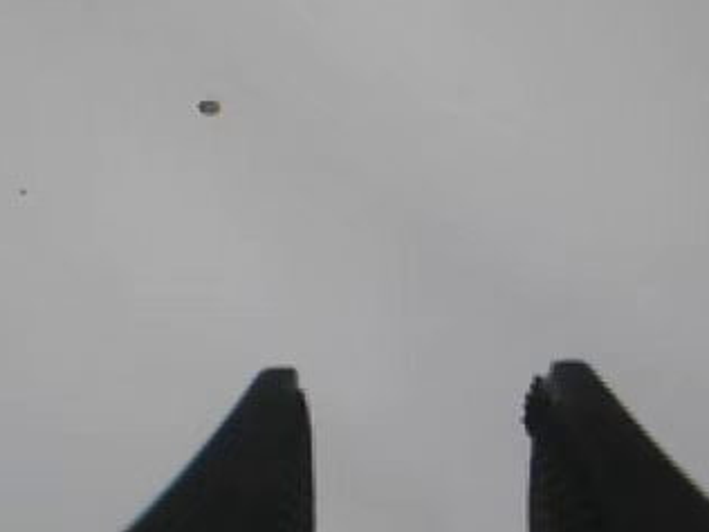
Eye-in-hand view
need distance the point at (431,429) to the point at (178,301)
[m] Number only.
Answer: 0.092
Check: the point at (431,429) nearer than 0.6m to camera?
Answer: Yes
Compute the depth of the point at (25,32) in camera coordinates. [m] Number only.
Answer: 0.378
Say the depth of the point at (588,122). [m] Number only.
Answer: 0.358
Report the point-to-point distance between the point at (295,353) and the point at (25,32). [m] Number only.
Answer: 0.143
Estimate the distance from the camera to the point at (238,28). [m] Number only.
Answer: 0.372
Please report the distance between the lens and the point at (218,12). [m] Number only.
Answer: 0.373
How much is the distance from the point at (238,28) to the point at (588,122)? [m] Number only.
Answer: 0.122
